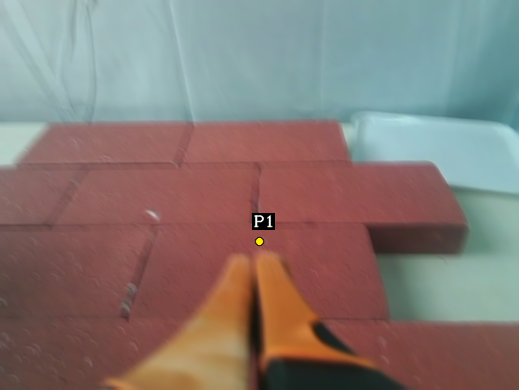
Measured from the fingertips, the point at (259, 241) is twelve inches away.
